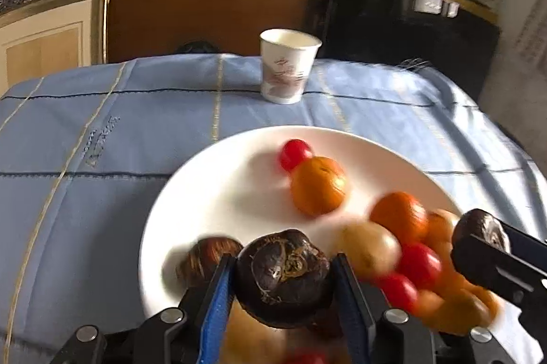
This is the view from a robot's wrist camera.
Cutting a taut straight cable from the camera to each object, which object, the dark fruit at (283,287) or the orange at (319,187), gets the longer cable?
the orange

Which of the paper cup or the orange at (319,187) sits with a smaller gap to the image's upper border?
the paper cup

